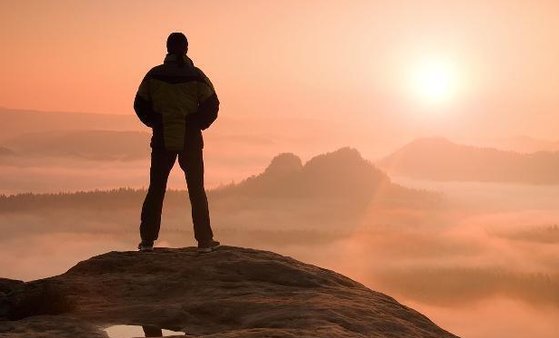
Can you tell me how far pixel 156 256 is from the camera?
1048 cm

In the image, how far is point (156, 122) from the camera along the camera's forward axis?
35.1ft

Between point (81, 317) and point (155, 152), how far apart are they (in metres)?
3.97

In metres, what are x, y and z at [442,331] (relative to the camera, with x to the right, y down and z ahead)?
(2.41, 2.39, 8.93)

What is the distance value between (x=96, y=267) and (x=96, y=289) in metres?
1.37

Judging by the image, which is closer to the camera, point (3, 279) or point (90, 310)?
point (90, 310)

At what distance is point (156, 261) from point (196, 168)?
5.95ft

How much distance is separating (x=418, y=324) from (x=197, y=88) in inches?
212

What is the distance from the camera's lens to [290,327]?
670 centimetres

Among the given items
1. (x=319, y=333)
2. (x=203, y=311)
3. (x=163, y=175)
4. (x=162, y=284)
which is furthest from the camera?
(x=163, y=175)

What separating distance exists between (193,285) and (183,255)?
62.4 inches

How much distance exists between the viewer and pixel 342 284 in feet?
33.1

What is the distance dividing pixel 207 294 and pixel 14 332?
2599 millimetres

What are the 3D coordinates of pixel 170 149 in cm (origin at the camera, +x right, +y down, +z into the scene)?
(-192, -33, 1058)

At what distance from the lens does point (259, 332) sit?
6.10 metres

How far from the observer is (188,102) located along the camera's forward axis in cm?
1063

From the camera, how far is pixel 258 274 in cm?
961

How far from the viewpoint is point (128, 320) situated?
24.4ft

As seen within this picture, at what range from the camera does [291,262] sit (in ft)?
34.7

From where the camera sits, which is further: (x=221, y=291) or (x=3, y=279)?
(x=3, y=279)

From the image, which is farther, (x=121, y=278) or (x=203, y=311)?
(x=121, y=278)

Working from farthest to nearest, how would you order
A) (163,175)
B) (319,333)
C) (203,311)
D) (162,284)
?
(163,175) → (162,284) → (203,311) → (319,333)

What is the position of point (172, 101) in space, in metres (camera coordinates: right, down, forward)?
(-1.88, -1.17, 10.55)
